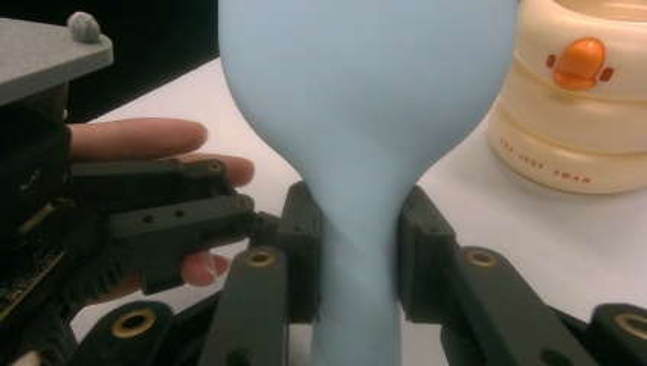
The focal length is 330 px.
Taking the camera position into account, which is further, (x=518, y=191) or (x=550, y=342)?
(x=518, y=191)

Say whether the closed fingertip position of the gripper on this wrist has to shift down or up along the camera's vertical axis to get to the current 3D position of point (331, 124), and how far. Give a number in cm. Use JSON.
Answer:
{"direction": "up", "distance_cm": 2.1}

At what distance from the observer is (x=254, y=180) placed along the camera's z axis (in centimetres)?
25.7

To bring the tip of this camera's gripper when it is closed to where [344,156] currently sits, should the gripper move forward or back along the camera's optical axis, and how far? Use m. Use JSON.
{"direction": "back", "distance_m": 0.027}

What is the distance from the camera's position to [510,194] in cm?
21.1

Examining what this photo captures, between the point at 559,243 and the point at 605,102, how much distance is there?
0.252 ft

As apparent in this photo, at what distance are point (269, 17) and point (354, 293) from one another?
0.230 ft

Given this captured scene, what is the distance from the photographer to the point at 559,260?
0.18 metres

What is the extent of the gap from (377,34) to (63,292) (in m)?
0.11

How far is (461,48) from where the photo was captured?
0.08 m

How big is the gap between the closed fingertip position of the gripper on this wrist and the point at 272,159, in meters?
0.17

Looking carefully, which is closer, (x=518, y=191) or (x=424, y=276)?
(x=424, y=276)

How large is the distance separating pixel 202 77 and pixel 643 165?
39.5 cm

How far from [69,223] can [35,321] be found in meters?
0.03

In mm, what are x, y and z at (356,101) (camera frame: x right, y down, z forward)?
(8, -20, 80)

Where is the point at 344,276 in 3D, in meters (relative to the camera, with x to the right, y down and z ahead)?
(0.005, 0.024, 0.085)

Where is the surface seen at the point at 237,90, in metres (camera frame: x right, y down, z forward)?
(-0.022, -0.024, 0.087)

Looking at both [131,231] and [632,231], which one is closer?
[131,231]

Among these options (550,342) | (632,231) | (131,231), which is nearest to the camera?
(550,342)

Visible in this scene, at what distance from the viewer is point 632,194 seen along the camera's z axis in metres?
0.20

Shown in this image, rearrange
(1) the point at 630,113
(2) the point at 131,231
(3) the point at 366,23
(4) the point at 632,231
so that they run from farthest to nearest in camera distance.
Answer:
(4) the point at 632,231
(1) the point at 630,113
(2) the point at 131,231
(3) the point at 366,23

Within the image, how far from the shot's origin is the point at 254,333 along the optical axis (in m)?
0.05

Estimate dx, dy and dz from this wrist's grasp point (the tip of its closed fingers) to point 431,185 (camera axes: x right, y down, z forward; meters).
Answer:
(0.065, -0.005, 0.114)

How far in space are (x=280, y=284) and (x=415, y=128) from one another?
49 millimetres

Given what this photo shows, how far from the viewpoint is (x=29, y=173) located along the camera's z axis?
9.2cm

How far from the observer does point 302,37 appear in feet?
0.26

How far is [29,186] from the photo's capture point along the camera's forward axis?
0.09 m
